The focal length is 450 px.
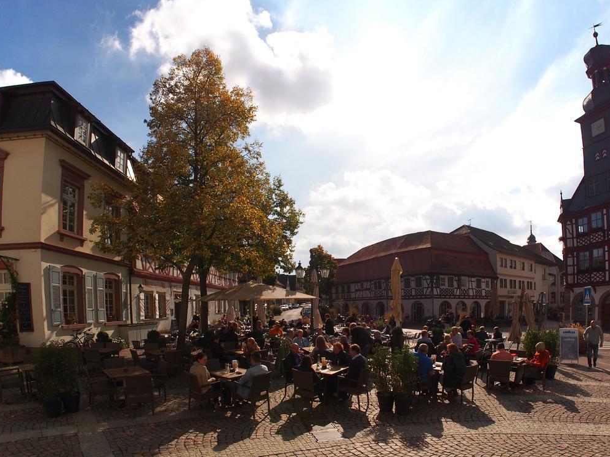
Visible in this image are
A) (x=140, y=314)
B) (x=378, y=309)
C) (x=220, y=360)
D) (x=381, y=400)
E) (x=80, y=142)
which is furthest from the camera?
(x=378, y=309)

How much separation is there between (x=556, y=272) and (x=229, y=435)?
75338 millimetres

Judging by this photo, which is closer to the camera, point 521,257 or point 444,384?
point 444,384

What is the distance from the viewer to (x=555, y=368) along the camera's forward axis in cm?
1228

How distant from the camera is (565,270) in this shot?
40563 millimetres

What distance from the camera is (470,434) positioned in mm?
7855

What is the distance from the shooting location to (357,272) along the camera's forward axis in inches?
2241

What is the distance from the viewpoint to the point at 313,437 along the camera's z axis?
308 inches

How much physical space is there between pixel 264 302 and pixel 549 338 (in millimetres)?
16074

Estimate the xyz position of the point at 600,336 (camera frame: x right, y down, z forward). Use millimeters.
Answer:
(10321, 3764, 15476)

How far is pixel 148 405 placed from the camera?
987 centimetres

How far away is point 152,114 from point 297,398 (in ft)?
38.8

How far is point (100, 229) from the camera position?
58.2ft

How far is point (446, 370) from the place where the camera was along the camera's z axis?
1005cm

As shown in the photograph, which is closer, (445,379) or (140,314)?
(445,379)

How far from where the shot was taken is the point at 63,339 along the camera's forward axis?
1677 cm

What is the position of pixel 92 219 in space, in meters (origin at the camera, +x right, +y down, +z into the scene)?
(-8.01, -0.35, 17.29)

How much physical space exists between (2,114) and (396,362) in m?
16.7

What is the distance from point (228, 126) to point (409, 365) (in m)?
11.9

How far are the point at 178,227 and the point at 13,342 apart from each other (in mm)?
6371

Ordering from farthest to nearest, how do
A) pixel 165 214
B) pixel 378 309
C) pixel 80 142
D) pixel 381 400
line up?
1. pixel 378 309
2. pixel 80 142
3. pixel 165 214
4. pixel 381 400

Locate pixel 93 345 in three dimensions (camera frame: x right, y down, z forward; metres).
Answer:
(-7.14, 3.95, 15.49)

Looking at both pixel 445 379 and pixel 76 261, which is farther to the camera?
pixel 76 261
